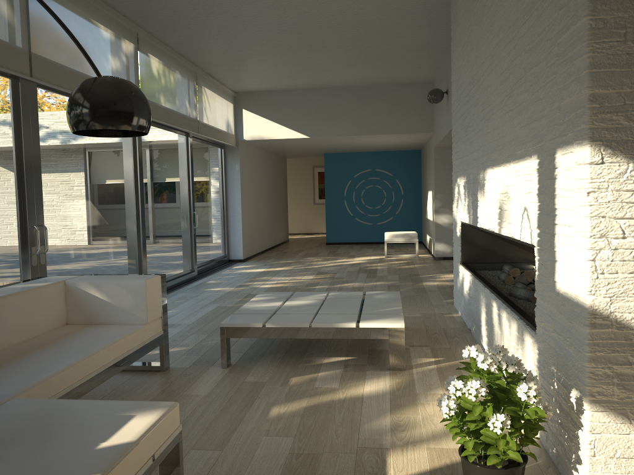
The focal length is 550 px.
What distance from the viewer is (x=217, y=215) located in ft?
31.2

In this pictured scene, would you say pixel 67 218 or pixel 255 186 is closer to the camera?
pixel 67 218

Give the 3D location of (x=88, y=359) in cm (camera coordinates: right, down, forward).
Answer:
(-113, 64, 272)

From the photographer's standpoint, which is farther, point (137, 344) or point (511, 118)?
point (137, 344)

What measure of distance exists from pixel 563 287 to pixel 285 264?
752 cm

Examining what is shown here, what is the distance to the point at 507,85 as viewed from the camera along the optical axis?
9.85 ft

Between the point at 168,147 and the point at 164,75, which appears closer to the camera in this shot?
the point at 164,75

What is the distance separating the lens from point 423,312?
530 centimetres

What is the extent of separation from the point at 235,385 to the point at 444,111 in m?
5.50

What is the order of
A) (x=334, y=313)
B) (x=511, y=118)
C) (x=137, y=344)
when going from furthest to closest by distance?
(x=334, y=313)
(x=137, y=344)
(x=511, y=118)

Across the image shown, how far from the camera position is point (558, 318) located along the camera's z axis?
2.18 meters

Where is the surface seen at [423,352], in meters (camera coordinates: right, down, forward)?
(0.76, 0.88, 3.93)

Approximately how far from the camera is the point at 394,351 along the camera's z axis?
3.53 metres

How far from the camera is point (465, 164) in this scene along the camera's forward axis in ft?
15.1

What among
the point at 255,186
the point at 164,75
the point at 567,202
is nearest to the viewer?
the point at 567,202

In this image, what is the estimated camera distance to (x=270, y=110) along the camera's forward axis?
974 centimetres

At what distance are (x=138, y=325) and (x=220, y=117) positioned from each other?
239 inches

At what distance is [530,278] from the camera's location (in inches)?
148

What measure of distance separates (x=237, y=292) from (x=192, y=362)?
9.34 feet

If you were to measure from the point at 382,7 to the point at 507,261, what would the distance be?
9.30 feet

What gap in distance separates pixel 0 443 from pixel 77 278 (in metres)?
1.86

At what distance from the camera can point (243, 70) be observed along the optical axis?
26.7ft

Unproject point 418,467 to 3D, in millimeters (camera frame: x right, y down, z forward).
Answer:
(420, 981, 2265)
